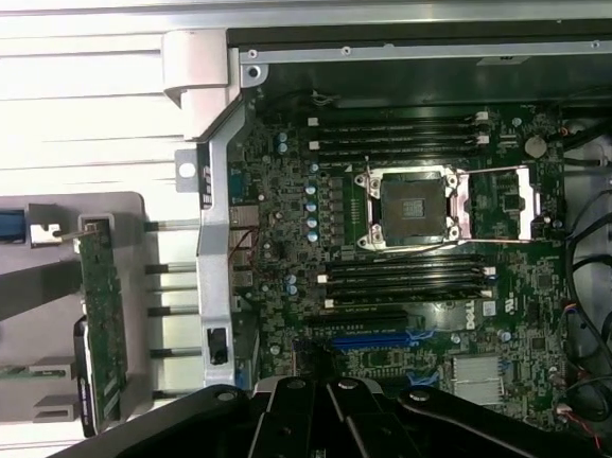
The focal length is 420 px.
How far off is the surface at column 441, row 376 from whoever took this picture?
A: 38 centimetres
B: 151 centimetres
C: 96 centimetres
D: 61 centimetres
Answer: A
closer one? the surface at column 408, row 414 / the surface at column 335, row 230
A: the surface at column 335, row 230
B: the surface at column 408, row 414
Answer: B
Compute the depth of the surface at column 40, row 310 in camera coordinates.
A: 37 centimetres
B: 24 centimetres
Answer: A
